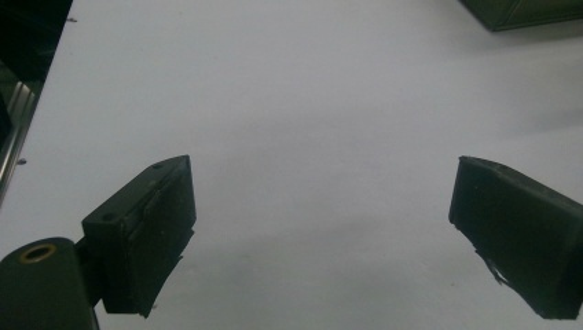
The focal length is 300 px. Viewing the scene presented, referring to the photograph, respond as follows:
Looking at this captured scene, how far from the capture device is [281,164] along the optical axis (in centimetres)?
15.5

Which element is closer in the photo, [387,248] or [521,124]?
[387,248]

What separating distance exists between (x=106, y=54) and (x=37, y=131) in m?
0.070

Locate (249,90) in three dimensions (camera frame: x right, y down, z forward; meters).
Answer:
(-0.026, -0.046, 0.184)

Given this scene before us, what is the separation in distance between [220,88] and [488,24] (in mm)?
192

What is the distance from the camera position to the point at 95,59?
0.659ft

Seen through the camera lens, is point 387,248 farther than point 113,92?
No

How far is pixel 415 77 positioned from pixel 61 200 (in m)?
0.210

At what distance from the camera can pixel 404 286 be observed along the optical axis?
0.402ft

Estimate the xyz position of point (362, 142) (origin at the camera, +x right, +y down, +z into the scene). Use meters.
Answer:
(0.038, -0.012, 0.162)

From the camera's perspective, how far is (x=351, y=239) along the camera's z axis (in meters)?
0.133

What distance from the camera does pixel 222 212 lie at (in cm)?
14.1

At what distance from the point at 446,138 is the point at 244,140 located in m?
0.111

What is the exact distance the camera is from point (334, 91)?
0.601ft

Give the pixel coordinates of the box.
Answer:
(525, 13)

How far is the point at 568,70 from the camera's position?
193mm

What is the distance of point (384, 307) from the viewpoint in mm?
118
